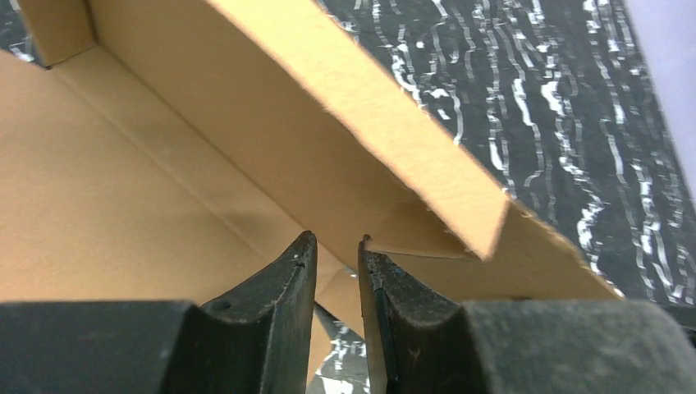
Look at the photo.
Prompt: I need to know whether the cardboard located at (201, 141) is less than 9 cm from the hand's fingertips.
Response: No.

